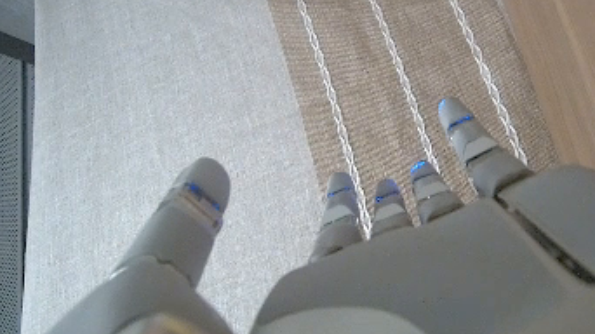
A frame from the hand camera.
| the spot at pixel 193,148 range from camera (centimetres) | 64.9 |
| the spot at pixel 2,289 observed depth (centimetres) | 135.5 |
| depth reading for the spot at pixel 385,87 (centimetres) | 53.8 |
